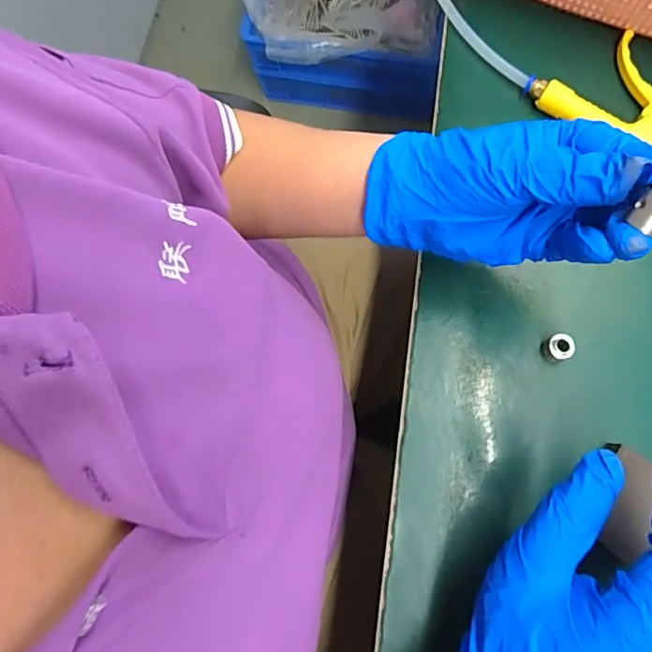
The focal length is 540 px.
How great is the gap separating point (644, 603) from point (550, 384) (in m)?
0.150

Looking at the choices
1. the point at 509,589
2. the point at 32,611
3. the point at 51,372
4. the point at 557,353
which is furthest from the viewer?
the point at 557,353

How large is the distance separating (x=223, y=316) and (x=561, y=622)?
0.619 ft

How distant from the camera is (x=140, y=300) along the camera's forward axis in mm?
232

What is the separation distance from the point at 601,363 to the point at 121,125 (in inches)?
12.03

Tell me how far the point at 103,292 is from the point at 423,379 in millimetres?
196

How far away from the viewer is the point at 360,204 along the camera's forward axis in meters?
0.293

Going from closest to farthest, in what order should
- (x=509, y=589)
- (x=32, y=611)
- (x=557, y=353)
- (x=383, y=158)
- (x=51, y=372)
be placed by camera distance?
(x=51, y=372), (x=32, y=611), (x=509, y=589), (x=383, y=158), (x=557, y=353)

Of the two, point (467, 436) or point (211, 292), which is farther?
point (467, 436)

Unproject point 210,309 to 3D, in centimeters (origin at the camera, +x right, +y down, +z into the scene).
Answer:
(-5.1, -0.9, 25.4)

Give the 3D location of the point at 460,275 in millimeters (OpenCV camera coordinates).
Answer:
(89, -34, 348)

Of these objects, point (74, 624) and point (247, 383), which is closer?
point (74, 624)

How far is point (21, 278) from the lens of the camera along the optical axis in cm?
18.8

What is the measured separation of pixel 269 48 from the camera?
1014 mm

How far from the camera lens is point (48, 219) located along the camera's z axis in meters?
0.203

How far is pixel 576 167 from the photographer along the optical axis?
204mm

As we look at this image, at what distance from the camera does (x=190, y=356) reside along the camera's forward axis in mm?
246

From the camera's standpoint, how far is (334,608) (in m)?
0.477

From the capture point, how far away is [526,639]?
0.232 metres

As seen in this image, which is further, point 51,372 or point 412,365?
point 412,365

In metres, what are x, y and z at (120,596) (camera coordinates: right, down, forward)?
(-0.072, 0.095, 0.225)

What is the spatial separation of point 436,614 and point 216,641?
0.122m

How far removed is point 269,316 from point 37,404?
0.112m
